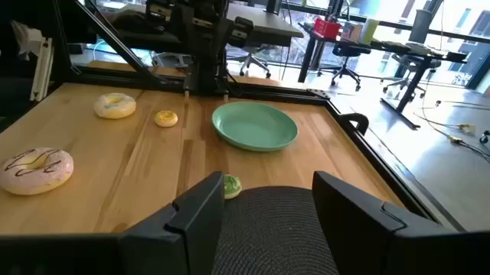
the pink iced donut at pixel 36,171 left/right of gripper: left
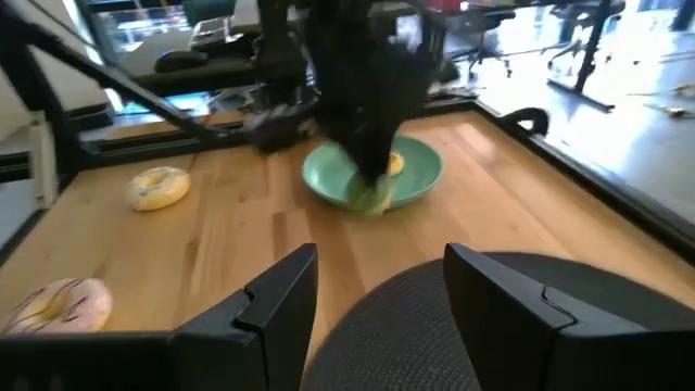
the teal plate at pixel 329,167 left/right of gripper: left
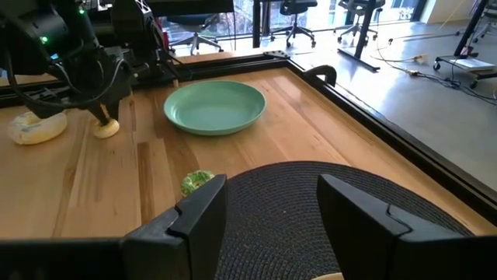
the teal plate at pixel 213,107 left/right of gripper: left
